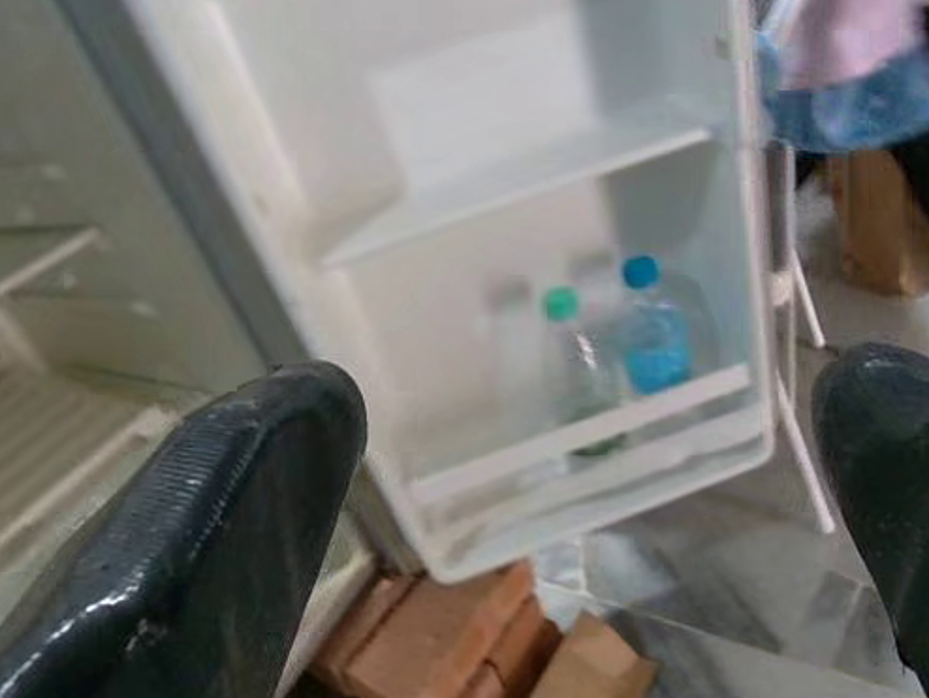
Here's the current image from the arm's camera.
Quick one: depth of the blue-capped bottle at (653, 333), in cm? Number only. 67.7
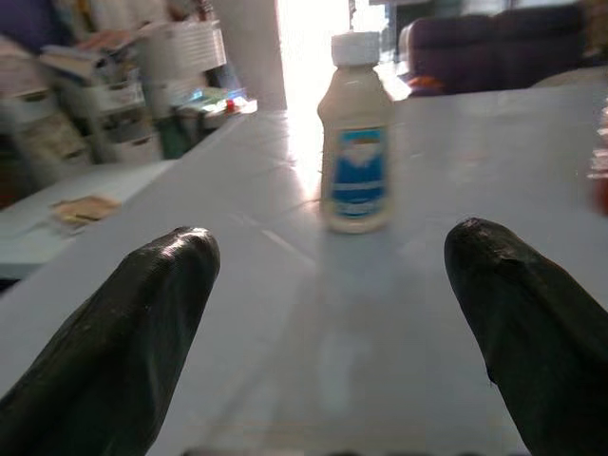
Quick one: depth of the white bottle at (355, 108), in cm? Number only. 26.2
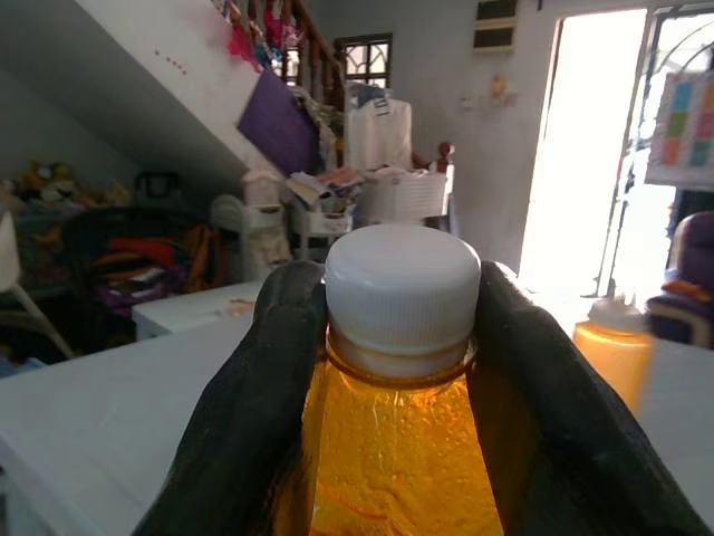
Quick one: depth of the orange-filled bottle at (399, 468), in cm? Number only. 8.7
